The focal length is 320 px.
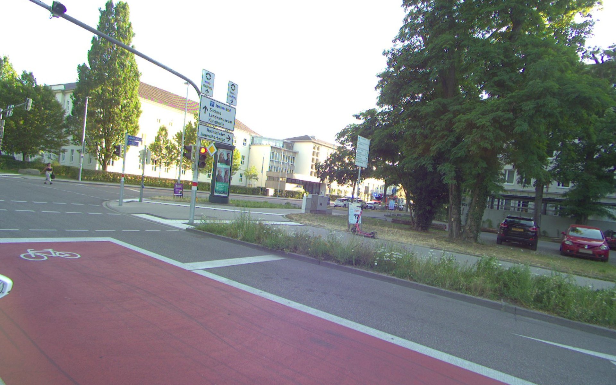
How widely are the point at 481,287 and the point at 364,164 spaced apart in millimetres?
8520

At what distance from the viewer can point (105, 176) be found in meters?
36.5

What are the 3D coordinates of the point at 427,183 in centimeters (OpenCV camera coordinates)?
(728, -106, 1951)

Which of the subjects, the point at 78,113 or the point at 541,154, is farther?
the point at 78,113

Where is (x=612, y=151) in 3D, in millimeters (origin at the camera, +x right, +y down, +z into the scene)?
(22697, -3592, 23688)

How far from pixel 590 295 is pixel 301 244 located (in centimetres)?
619

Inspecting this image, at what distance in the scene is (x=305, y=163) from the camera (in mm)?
78913

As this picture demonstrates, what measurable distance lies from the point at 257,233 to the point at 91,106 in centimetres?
3832

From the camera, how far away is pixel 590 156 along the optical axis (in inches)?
1055

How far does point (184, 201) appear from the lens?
23581 millimetres

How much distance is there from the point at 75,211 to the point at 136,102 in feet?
105

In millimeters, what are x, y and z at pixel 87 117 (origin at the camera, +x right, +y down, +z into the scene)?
(-25659, -9290, 36571)

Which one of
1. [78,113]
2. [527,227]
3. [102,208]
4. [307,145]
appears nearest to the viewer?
[102,208]

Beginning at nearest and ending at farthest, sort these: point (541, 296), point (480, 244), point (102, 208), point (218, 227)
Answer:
point (541, 296)
point (218, 227)
point (102, 208)
point (480, 244)

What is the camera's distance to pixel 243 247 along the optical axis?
9.22 metres

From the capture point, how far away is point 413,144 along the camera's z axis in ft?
53.0

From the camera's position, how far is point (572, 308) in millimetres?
5598

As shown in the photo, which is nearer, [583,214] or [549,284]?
[549,284]

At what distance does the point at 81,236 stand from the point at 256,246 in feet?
14.1

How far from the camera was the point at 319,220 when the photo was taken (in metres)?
17.3

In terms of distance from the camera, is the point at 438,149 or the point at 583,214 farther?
the point at 583,214

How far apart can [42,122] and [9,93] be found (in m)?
4.40

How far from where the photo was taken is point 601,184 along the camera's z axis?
24930 mm
